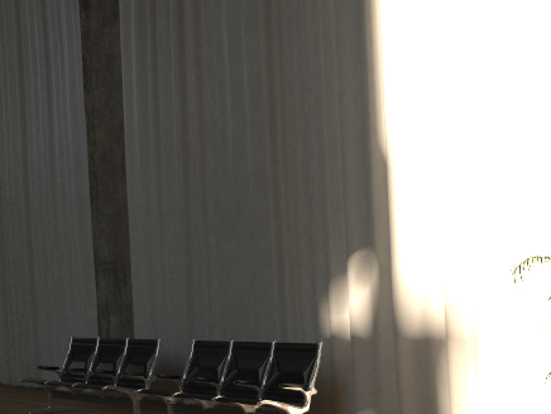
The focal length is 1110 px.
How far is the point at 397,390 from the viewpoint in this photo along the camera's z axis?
9.40 m

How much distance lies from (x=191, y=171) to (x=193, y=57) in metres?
1.19

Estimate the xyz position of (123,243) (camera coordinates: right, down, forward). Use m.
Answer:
(-1.82, 0.44, 13.15)

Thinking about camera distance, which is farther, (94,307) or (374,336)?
(94,307)

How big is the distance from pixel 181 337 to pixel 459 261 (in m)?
4.00

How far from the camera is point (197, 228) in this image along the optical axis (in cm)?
1170

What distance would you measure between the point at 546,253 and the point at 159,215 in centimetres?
503

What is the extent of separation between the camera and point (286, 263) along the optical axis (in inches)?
414

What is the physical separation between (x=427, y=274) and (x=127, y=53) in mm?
5141

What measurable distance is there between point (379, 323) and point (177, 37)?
4.11m

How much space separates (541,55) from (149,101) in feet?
16.6

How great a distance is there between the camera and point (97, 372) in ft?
36.5

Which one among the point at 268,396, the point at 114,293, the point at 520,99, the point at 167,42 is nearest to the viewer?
the point at 520,99

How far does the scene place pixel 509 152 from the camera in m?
8.57

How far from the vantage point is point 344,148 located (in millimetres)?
9915

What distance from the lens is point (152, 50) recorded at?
12.3 meters

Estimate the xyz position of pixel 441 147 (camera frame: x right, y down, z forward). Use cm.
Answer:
(130, -46, 903)

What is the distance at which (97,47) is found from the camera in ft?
44.5

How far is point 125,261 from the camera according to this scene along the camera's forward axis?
1311 centimetres

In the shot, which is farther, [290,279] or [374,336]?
[290,279]

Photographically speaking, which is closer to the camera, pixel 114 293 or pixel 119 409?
pixel 119 409

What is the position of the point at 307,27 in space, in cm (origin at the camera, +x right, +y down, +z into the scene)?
(28, -162, 1034)

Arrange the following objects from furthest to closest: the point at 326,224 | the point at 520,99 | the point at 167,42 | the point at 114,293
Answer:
1. the point at 114,293
2. the point at 167,42
3. the point at 326,224
4. the point at 520,99
